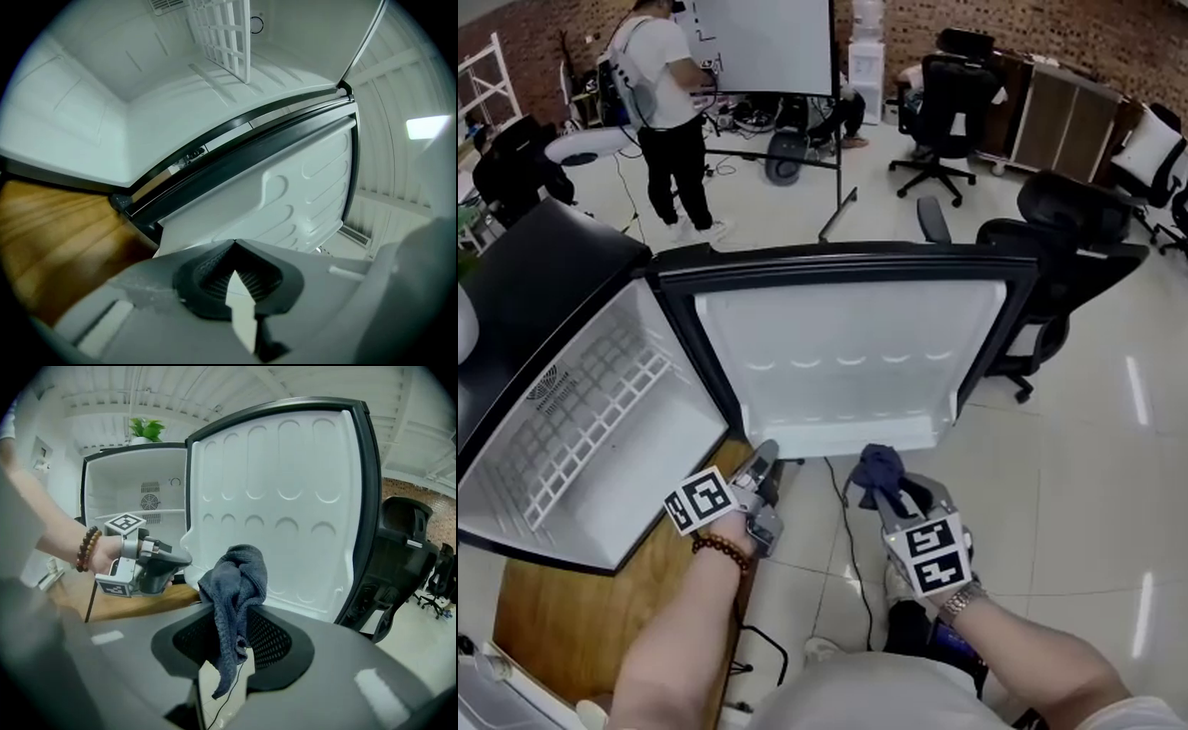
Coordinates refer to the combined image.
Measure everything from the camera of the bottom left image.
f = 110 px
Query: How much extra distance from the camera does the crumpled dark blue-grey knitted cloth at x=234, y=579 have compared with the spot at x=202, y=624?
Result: About 0.9in
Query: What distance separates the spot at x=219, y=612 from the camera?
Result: About 3.4in
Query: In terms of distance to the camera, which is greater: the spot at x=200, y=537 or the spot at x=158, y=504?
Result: The spot at x=158, y=504
